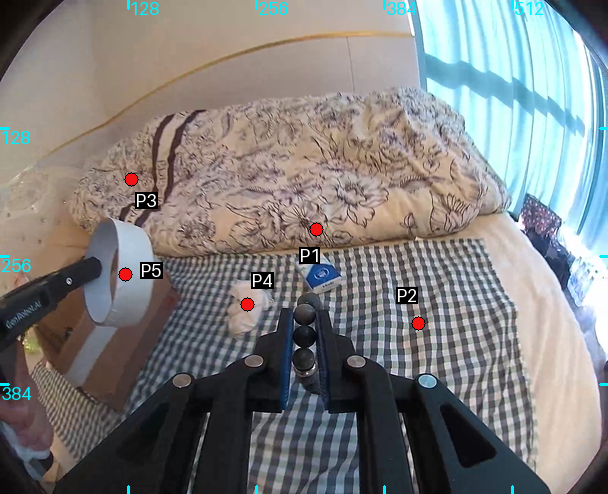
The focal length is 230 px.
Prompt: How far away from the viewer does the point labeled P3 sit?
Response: In camera coordinates, the point labeled P3 has a depth of 72.2 centimeters.

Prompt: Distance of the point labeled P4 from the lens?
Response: The point labeled P4 has a depth from the camera of 34.4 centimeters.

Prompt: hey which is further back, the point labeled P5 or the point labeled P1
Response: Depth comparison of the point labeled P5 and the point labeled P1: the farther is the point labeled P1.

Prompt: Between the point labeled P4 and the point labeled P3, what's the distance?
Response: The 3D distance between the point labeled P4 and the point labeled P3 comes to 81.1 centimeters.

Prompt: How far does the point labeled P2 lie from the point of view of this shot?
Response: The range from the camera to the point labeled P2 is 28.9 centimeters.

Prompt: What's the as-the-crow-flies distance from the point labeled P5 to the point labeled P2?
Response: A string stretched from the point labeled P5 to the point labeled P2 would measure 33.1 centimeters.

